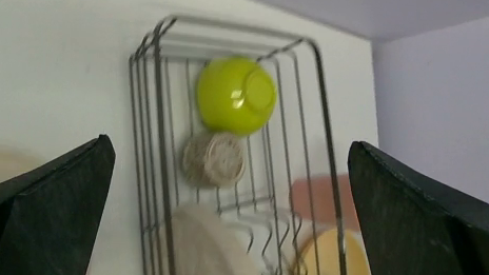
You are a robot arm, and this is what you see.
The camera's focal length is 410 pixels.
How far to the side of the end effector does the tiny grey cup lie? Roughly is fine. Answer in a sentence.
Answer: Lining my fingers up with the tiny grey cup takes a sideways move of 34 millimetres to the left.
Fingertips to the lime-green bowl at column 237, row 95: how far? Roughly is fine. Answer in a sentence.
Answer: From the end effector fingertips to the lime-green bowl it is 347 millimetres.
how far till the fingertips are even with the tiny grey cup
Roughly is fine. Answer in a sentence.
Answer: Moving straight along its axis, the tool tip reaches the level of the tiny grey cup after 166 millimetres.
